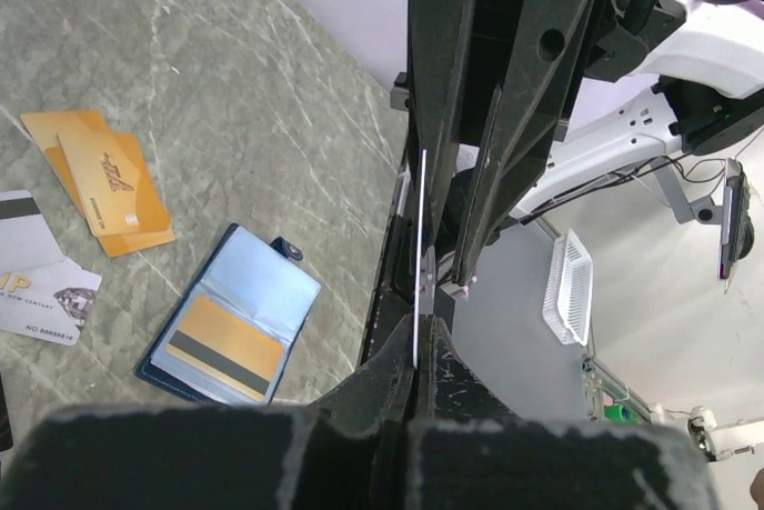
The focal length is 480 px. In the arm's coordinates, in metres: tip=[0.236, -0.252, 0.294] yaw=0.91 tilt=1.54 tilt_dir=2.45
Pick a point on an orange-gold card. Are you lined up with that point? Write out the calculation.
Orange-gold card: pixel (215, 341)
Spot straight below the gripper: (117, 472)
Gap right in the picture ~ 0.030 m
Gap up in the picture ~ 0.102 m
Picture right, in the arm's axes = (cos(yaw), sin(yaw)) = (cos(0.91), sin(0.91)) = (0.614, 0.790)
Picture up, in the arm's axes = (-sin(yaw), cos(yaw)) = (-0.790, 0.614)
Move = gap right * picture right + gap up * picture up = 0.030 * (0.614, 0.790) + 0.102 * (-0.790, 0.614) = (-0.062, 0.086) m
Goal = tip + move = (0.236, -0.252) + (-0.062, 0.086) = (0.174, -0.166) m
Length of the move = sqrt((-0.062)**2 + 0.086**2) = 0.106 m
Lined up (within 0.02 m)? 0.106 >= 0.02, so no
